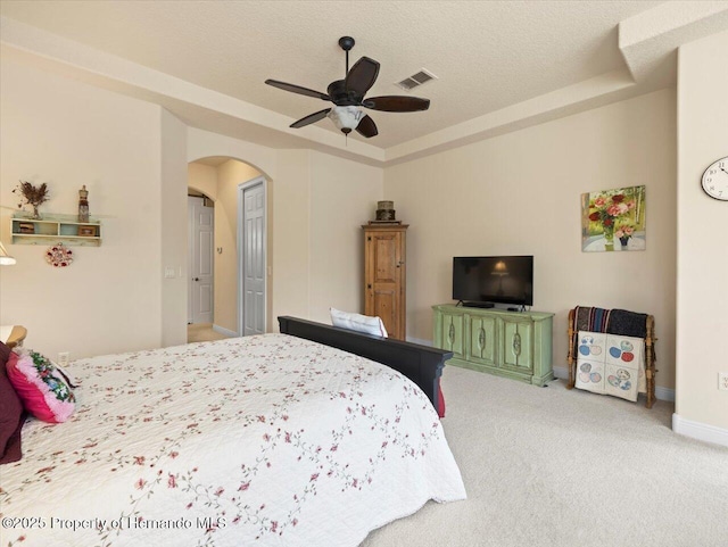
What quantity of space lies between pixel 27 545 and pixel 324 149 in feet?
14.9

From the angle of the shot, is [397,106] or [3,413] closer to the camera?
[3,413]

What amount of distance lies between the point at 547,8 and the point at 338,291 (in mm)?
3762

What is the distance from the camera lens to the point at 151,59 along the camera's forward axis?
9.96 ft

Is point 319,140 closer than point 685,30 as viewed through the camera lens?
No

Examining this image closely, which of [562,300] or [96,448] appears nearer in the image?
[96,448]

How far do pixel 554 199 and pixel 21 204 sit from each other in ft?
16.1

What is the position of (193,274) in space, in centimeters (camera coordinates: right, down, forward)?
(-327, 2, 696)

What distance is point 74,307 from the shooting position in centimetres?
310

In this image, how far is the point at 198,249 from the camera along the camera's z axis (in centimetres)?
702

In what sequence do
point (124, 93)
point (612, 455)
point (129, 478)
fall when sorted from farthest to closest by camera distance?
point (124, 93)
point (612, 455)
point (129, 478)

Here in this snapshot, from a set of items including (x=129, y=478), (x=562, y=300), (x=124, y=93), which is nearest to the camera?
(x=129, y=478)

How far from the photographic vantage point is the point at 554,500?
1.88 metres

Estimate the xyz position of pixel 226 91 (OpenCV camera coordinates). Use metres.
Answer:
(-1.36, -1.81, 3.60)

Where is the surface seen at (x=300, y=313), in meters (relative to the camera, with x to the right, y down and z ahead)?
(-0.84, 0.53, 4.80)

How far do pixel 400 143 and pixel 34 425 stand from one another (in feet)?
15.7

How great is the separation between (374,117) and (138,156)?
248 cm

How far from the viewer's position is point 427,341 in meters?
5.21

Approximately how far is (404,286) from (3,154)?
422 cm

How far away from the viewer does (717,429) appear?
2.47 m

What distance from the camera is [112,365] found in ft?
6.63

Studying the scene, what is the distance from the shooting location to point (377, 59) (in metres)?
3.02

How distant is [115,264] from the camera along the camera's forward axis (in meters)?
3.31
